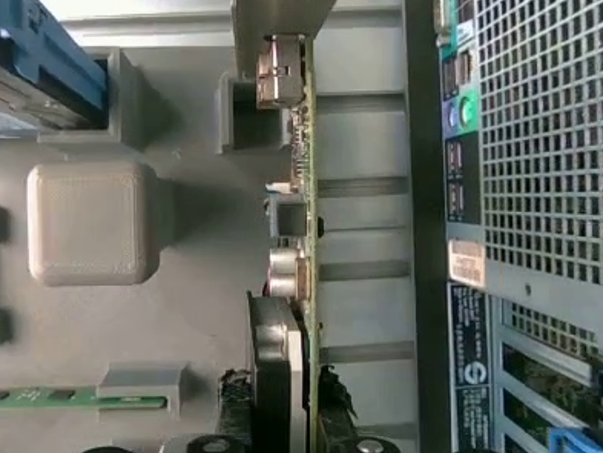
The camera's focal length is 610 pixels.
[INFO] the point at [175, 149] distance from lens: 28 centimetres.
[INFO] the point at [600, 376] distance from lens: 17 centimetres.
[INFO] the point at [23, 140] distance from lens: 27 centimetres.
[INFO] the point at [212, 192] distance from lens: 28 centimetres.
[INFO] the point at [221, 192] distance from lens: 28 centimetres.
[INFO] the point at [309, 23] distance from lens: 14 centimetres.
